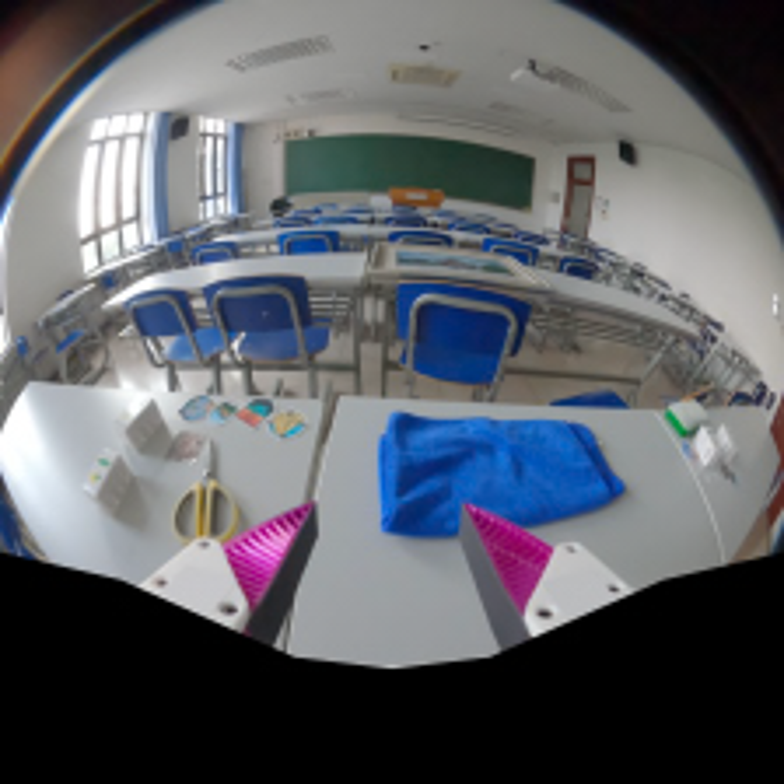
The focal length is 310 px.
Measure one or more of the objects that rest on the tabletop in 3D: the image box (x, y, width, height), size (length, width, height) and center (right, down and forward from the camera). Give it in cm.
- blue towel: [378, 413, 248, 123]; [30.0, 14.5, 2.7]; [13.5, 8.7, 32.2] cm

